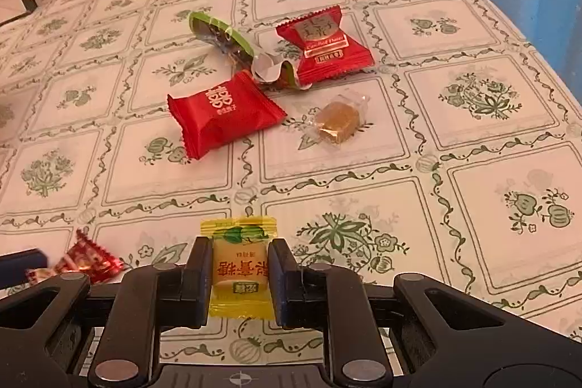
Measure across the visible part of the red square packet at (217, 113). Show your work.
Actual span ≈ 5.6 cm
Edge pixels: (182, 128), (263, 94)
Apparent span = √((263 − 182)² + (128 − 94)²) = 88 px
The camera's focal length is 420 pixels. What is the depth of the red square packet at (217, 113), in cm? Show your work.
Distance from the camera = focal length × actual span ÷ apparent span = 420 × 5.6 ÷ 88 = 26.7 cm
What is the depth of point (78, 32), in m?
0.446
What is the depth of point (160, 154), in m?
0.273
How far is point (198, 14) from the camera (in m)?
0.318
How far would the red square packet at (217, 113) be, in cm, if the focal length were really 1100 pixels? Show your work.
Distance from the camera = focal length × actual span ÷ apparent span = 1100 × 5.6 ÷ 88 = 70.0 cm
